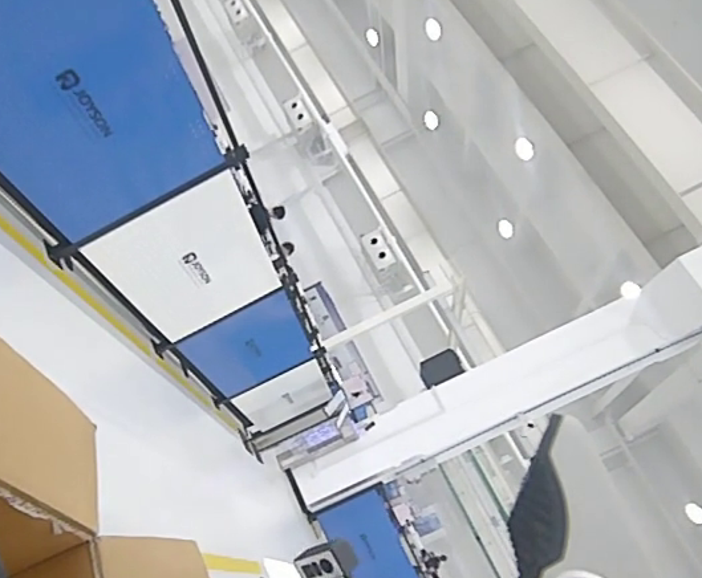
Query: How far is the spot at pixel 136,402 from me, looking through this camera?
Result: 10.7 feet
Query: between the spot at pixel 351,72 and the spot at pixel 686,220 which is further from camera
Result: the spot at pixel 351,72
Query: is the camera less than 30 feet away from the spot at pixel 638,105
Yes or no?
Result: yes
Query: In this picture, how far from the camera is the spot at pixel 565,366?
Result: 19.9 feet
